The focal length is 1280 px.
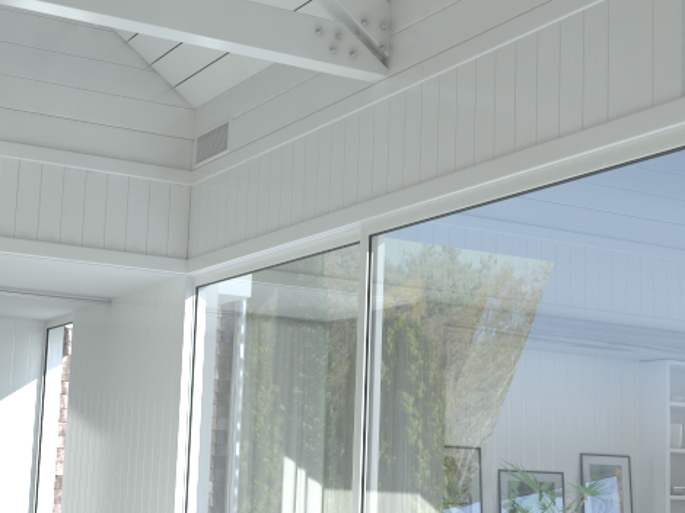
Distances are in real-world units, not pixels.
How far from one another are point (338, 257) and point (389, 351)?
0.77m

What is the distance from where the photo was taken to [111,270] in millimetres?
7826

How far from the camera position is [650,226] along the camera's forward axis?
448 centimetres

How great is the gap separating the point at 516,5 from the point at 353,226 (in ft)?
4.82

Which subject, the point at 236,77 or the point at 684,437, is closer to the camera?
the point at 684,437

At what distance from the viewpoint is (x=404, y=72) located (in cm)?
595

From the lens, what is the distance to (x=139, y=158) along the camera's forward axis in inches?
310

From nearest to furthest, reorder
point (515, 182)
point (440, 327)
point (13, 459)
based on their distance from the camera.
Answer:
point (515, 182) → point (440, 327) → point (13, 459)

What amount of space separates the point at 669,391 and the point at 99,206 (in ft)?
14.2

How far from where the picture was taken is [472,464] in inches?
205

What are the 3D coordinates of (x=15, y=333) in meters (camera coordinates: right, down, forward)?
(-2.68, 0.63, 10.46)

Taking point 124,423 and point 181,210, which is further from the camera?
point 124,423

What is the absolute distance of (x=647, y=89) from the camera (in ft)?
14.9

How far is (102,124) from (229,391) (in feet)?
5.96

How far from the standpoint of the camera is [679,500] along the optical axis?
421 cm

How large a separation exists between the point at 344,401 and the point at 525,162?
1729 millimetres

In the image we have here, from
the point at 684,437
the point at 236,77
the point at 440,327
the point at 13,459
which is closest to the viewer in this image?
the point at 684,437

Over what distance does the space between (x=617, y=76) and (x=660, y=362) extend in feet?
3.48

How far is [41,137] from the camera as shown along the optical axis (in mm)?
7575

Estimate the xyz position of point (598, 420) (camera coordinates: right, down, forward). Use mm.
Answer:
(913, 587, 4592)

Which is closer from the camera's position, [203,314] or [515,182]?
[515,182]

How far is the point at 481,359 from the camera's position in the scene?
17.2 feet

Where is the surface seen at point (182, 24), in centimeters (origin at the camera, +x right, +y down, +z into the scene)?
(-69, -100, 558)
